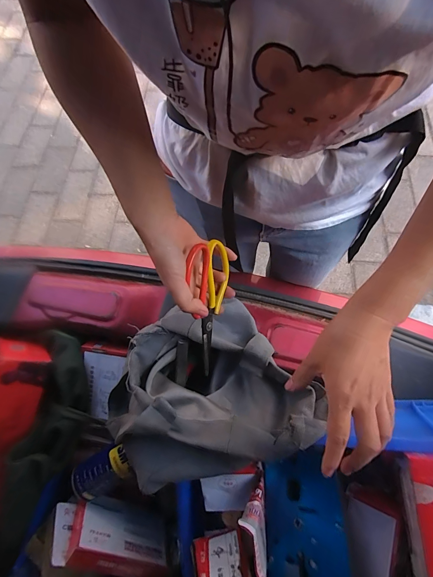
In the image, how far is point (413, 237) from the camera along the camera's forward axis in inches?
10.53

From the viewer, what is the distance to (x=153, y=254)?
320 millimetres

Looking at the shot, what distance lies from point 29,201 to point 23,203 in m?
0.032

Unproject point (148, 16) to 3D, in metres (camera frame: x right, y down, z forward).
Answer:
(-0.040, -0.158, 0.179)

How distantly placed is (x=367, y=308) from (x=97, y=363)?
493 millimetres

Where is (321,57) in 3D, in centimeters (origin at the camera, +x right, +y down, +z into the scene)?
(5.7, -12.6, 16.8)

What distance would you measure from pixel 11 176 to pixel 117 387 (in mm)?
1491

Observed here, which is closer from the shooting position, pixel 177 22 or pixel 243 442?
pixel 177 22

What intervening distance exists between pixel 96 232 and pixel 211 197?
1134 millimetres

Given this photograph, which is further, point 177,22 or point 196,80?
point 196,80

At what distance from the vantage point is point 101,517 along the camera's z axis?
0.516 m

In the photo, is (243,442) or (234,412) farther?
(234,412)

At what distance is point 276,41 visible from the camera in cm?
16.8

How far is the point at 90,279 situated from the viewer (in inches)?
24.68

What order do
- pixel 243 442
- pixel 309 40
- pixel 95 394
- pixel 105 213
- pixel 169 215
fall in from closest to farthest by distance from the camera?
1. pixel 309 40
2. pixel 169 215
3. pixel 243 442
4. pixel 95 394
5. pixel 105 213

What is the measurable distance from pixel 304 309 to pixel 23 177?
5.170 ft

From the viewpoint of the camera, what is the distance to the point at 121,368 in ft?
1.892

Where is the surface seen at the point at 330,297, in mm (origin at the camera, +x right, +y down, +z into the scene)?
(268, 21, 727)

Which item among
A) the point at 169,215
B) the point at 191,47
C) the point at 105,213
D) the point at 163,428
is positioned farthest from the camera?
the point at 105,213

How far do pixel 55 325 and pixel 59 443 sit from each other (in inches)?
8.56

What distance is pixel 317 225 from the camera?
420mm

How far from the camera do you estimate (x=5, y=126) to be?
1678 millimetres

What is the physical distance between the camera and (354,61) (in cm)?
16.4
